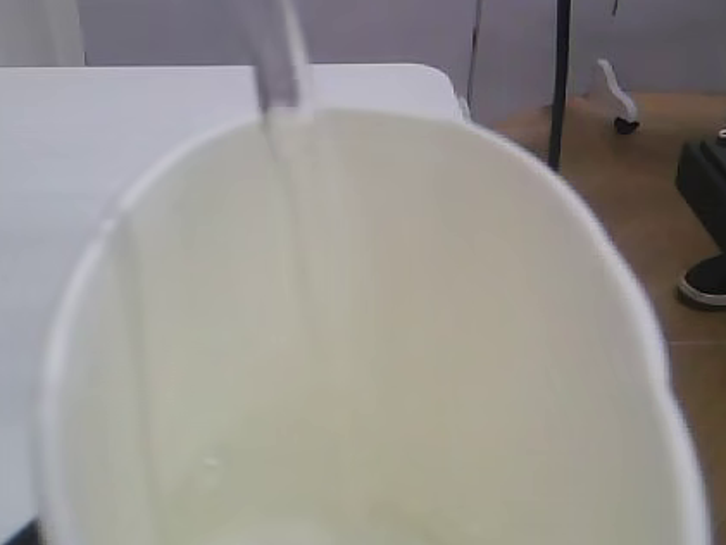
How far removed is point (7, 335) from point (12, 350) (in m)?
0.011

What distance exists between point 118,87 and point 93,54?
3.703 ft

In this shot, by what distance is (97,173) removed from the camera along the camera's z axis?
1.396ft

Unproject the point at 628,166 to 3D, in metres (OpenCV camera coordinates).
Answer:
(0.558, -0.224, 1.833)

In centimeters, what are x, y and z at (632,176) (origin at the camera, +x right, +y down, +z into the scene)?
(55.5, -19.8, 180.0)

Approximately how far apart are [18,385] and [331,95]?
0.919 feet

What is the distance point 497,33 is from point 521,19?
53 millimetres

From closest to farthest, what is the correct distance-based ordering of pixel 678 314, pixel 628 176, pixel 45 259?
pixel 45 259 < pixel 678 314 < pixel 628 176

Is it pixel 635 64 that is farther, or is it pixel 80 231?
pixel 635 64

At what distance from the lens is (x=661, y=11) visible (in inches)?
75.55

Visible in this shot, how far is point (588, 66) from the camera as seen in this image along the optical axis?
1.965 m

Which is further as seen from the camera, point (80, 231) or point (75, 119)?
point (75, 119)

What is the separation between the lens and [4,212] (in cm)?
39.5

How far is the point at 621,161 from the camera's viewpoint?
1853 millimetres

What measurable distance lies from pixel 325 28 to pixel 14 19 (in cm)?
58.0

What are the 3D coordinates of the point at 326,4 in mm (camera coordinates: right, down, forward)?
(-69, -507, 1606)

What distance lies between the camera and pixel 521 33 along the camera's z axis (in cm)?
175.2

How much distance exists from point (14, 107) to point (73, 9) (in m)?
1.105

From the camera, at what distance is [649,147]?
1902mm

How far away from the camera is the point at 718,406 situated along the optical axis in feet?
4.125

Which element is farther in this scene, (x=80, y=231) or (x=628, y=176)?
(x=628, y=176)

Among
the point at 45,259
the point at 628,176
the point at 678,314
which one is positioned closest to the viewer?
the point at 45,259

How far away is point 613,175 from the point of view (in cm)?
180.6
